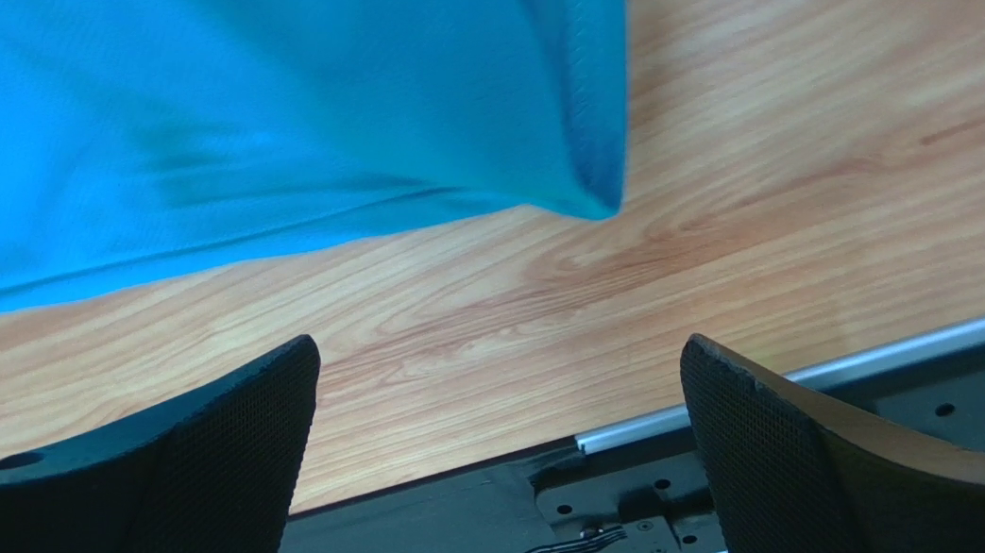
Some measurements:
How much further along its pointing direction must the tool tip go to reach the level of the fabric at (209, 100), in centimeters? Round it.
About 5 cm along the axis.
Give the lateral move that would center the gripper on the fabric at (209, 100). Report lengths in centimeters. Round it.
Probably 8 cm to the left.
